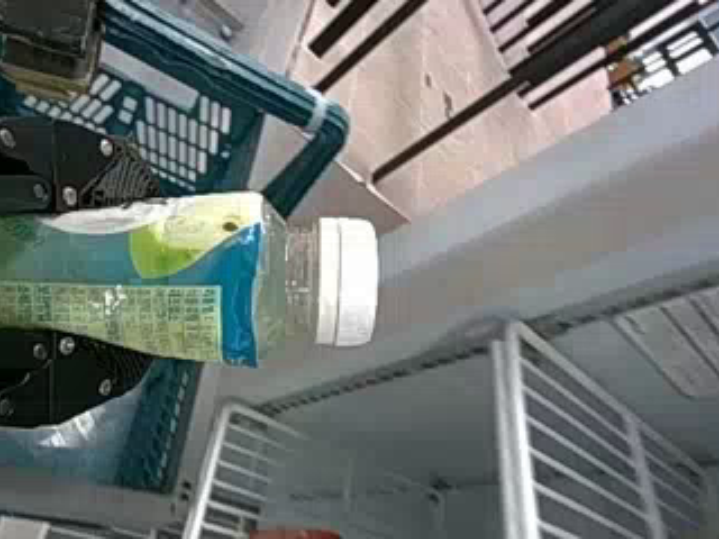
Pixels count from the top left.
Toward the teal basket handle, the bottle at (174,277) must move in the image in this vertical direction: up.
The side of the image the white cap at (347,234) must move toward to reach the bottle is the left.
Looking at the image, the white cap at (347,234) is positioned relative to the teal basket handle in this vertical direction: down.
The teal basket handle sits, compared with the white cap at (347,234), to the left in the photo.
